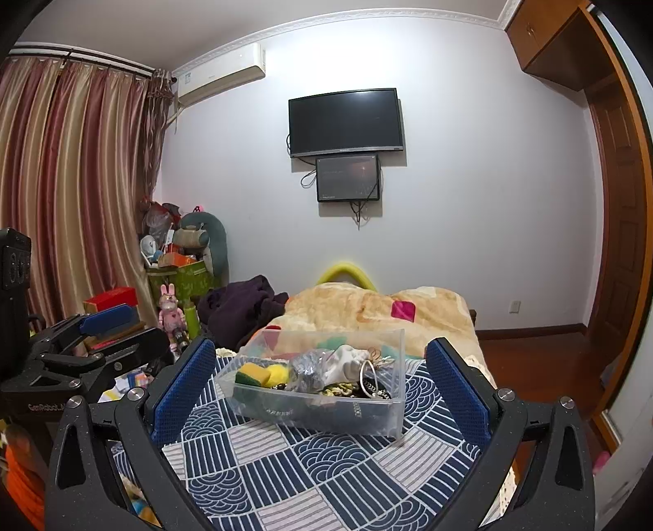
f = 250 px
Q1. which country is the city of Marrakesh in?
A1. Marrakesh is in Morocco.

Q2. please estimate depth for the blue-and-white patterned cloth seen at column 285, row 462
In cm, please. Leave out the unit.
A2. 23.5

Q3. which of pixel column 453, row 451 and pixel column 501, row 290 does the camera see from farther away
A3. pixel column 501, row 290

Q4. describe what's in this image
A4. A robot gripper with two blue-padded jaws faces a clear plastic bin of assorted items on a blue-and-white patterned cloth, in a room with a wall-mounted TV, striped curtains and a pile of belongings in the corner.

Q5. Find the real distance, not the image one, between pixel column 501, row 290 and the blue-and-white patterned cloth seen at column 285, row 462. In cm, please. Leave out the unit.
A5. 177.5

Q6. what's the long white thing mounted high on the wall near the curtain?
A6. an air conditioner unit

